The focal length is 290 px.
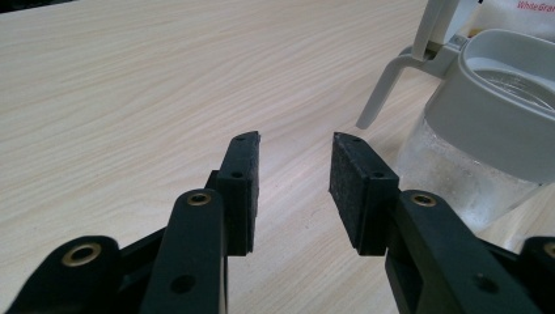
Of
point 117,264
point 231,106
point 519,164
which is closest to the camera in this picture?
point 117,264

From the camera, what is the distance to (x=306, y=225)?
19.0 centimetres

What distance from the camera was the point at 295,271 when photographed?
0.17m

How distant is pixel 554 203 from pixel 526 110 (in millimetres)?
153

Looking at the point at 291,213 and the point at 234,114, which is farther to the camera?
the point at 234,114

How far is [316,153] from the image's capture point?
231mm

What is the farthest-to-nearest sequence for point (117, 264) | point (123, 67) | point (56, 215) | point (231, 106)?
point (123, 67) → point (231, 106) → point (56, 215) → point (117, 264)

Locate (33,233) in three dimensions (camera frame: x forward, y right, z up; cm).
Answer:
(17.3, -15.0, -4.7)

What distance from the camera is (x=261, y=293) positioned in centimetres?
16.2

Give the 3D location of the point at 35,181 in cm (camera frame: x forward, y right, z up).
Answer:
(19.6, -16.8, -1.7)

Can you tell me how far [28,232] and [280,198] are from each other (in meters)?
0.16

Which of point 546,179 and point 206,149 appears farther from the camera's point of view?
point 206,149

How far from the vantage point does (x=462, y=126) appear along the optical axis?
14.2 centimetres

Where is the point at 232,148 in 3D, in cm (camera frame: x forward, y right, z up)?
(9.9, -1.6, 0.3)

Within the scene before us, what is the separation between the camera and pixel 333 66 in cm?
31.4

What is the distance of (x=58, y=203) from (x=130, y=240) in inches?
2.33

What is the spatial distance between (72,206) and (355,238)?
189mm

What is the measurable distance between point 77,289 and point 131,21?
379 mm

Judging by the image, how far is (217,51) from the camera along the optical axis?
316mm

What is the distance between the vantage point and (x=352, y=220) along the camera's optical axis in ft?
0.29

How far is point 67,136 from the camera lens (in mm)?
223

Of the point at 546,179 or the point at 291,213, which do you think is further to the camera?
the point at 291,213

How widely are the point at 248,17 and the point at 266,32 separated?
1.67 inches
